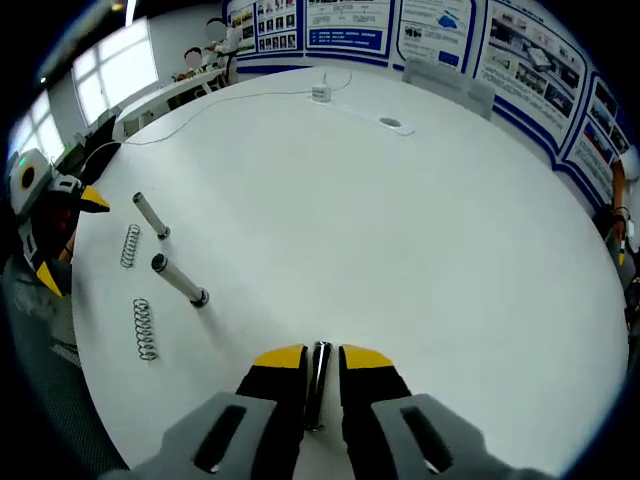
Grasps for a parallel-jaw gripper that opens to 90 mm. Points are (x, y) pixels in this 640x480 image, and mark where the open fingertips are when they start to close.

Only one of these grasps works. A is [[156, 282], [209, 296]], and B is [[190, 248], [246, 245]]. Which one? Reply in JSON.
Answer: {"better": "A", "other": "misses"}

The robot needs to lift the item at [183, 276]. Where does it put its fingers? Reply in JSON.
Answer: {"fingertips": [[169, 303], [196, 265]]}

